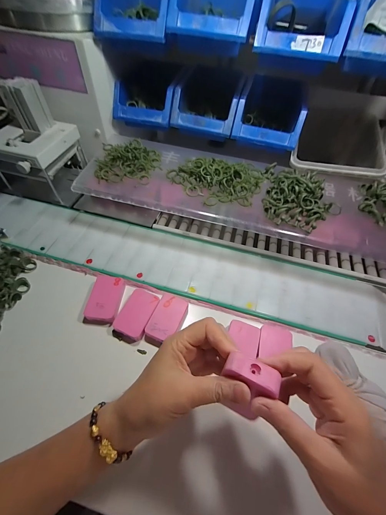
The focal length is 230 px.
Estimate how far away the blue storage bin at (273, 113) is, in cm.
47.0
